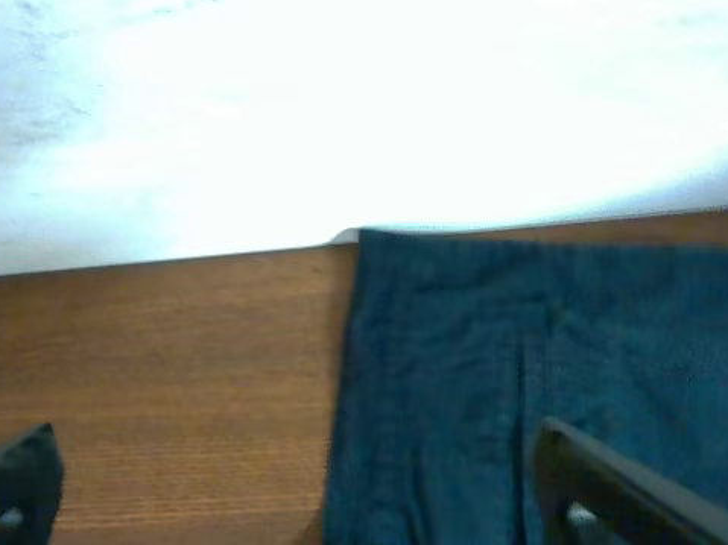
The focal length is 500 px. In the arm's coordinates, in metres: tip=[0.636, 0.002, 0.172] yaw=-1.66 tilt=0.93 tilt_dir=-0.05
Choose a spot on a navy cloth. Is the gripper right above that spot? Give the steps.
Navy cloth: at (620, 339)
Going straight down, the gripper lands at: (316, 496)
Gap right in the picture: about 0.175 m
Gap up in the picture: about 0.081 m
Picture right, in the arm's axes = (cos(yaw), sin(yaw)) = (cos(-1.66), sin(-1.66)) = (-0.089, -0.996)
Picture up, in the arm's axes = (-sin(yaw), cos(yaw)) = (0.996, -0.089)
Move = gap right * picture right + gap up * picture up = 0.175 * (-0.089, -0.996) + 0.081 * (0.996, -0.089) = (0.065, -0.182) m
Goal = tip + move = (0.636, 0.002) + (0.065, -0.182) = (0.701, -0.180) m
Distance to move = sqrt(0.065^2 + (-0.182)^2) = 0.193 m
Lined up (within 0.02 m)? 0.193 >= 0.02, so no
